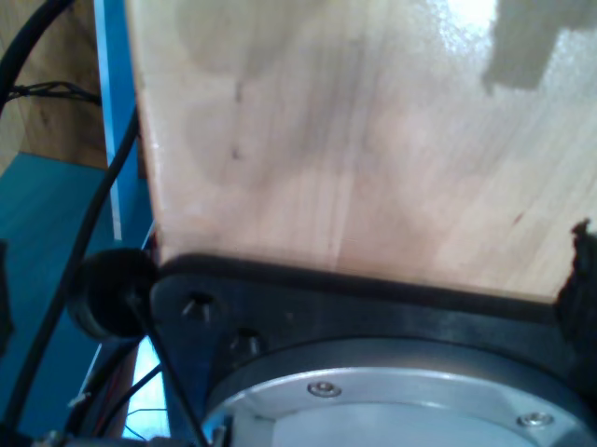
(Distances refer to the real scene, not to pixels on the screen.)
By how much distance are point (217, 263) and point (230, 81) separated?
47mm

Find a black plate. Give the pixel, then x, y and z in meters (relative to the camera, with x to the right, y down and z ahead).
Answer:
(373, 307), at (0.018, 0.019, 0.131)

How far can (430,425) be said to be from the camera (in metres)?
0.138

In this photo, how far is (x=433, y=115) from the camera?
10.1cm

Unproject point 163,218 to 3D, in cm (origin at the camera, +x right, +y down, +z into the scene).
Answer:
(-2.9, -0.2, 12.5)

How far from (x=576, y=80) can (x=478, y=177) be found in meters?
0.024

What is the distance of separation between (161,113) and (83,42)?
0.907 metres

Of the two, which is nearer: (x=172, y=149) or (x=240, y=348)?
(x=172, y=149)

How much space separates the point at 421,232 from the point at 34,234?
98.4cm

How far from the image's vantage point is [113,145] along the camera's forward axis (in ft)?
3.032

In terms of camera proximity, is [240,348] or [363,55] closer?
[363,55]

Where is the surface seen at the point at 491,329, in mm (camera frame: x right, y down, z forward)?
(45, 24, 132)

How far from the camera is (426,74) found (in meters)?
0.096

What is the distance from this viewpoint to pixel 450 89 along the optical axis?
98mm

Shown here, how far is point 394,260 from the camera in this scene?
127 millimetres

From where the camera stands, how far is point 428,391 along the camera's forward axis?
5.49 inches

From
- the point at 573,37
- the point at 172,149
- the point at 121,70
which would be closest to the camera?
the point at 573,37

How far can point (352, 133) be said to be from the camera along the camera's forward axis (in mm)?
105
